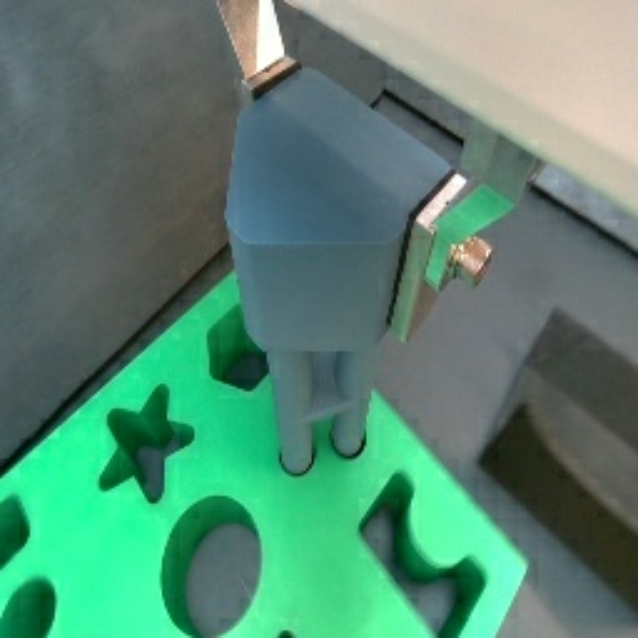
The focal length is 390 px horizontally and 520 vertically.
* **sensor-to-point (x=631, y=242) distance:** 36.3 cm.
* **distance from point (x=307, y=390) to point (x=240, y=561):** 12.1 cm.
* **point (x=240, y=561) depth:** 24.4 cm.
